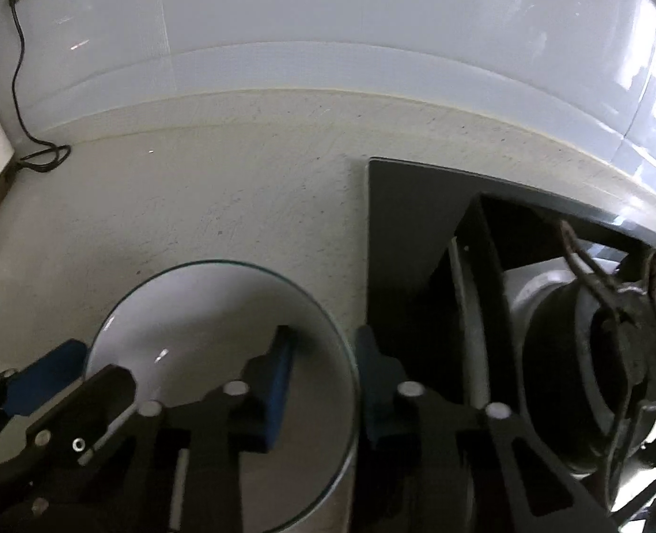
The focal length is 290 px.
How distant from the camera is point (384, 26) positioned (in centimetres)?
18.8

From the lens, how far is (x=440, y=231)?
191mm

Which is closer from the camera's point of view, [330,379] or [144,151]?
[330,379]

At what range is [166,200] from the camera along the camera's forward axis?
0.688ft

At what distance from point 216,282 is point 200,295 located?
0.010 m

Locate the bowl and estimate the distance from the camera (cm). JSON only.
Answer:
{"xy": [207, 325], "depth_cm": 12.6}

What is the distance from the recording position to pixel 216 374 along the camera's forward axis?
0.417 feet

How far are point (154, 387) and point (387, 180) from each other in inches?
8.23

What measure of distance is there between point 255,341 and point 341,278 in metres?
0.068

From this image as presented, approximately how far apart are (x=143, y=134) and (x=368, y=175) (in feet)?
0.905

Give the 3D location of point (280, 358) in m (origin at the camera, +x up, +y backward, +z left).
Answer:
(-0.031, -0.095, 0.016)

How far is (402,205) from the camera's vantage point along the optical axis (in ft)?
0.668

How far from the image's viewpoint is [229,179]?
0.226 m

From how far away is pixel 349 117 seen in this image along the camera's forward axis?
0.262 m

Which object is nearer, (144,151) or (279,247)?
(279,247)

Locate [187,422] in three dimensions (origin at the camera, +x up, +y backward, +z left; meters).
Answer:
(-0.041, -0.063, 0.037)

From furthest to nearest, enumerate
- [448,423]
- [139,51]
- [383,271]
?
[139,51] → [383,271] → [448,423]

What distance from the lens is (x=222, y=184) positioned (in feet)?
0.728

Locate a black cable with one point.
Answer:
[44,168]
